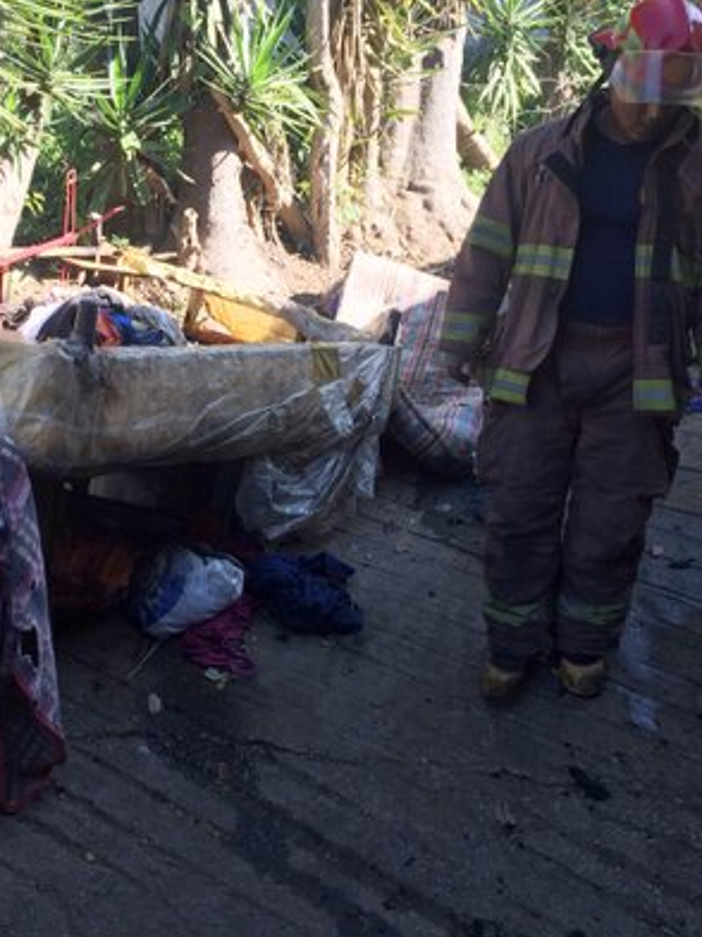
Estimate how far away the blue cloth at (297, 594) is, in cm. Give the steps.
Edges: (246, 592), (352, 593)
Real span: about 35.1 cm
Apparent span = sqrt((352 - 246)^2 + (593 - 592)^2) = 106 px
Focal length: about 1110 px
Distance = focal length * real span / apparent span = 1110 * 35.1 / 106 = 367.6 cm
